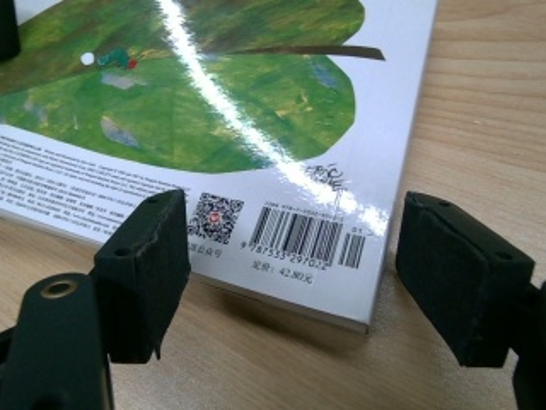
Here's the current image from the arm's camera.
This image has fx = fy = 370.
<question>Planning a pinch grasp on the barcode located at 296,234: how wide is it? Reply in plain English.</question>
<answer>Just about 10 millimeters.</answer>
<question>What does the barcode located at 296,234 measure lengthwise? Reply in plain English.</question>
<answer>I'd put the barcode located at 296,234 at 21 millimeters.</answer>
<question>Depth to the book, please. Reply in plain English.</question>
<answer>Its depth is about 118 millimeters.</answer>
